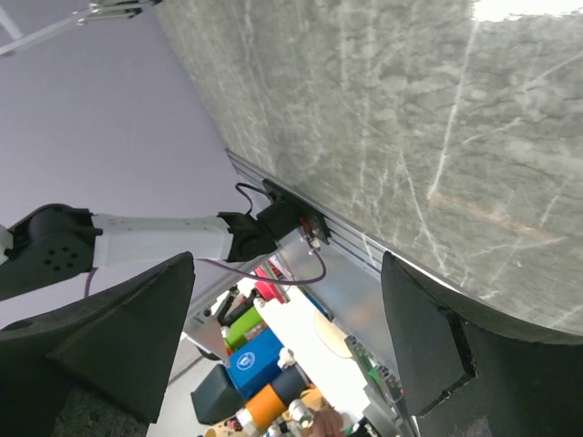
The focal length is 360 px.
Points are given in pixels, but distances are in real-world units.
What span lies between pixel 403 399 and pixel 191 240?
0.713m

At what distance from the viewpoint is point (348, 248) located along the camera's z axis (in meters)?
0.554

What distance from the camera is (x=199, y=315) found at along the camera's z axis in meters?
1.139

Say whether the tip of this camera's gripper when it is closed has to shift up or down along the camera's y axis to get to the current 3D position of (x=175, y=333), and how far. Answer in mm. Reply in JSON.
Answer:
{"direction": "down", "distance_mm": 23}

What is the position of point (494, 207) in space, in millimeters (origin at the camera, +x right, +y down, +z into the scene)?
(137, -7, 247)

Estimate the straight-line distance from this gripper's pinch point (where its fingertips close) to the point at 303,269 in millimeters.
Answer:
828

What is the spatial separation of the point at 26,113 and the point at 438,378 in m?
0.784

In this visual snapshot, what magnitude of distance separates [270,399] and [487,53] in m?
2.869

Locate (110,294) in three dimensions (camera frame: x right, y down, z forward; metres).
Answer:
(-0.051, 0.021, 0.097)

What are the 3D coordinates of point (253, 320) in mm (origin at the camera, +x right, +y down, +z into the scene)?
(-385, 906, 3104)

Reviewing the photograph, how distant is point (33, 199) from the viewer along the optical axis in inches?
26.95

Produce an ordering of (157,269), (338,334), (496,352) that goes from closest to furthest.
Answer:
(496,352) → (157,269) → (338,334)

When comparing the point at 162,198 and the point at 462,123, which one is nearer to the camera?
the point at 462,123

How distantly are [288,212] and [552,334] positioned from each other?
0.561 meters

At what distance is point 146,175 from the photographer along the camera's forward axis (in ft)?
2.550

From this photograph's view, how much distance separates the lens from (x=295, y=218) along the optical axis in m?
0.630

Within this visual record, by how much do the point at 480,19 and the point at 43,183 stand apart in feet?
2.534

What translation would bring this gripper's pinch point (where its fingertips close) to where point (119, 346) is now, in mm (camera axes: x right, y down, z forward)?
(-39, 14, -60)

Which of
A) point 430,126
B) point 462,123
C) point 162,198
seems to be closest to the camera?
point 462,123

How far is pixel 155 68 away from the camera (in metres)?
0.707

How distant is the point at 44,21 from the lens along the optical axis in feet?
1.955

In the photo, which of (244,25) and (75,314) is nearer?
(75,314)

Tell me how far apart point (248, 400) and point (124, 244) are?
8.809 ft

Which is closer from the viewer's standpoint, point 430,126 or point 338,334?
point 430,126

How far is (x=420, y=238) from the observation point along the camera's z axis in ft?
1.173

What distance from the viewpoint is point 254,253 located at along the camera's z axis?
596 millimetres

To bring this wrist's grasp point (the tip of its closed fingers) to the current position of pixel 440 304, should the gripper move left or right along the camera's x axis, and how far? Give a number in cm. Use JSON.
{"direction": "right", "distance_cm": 4.1}
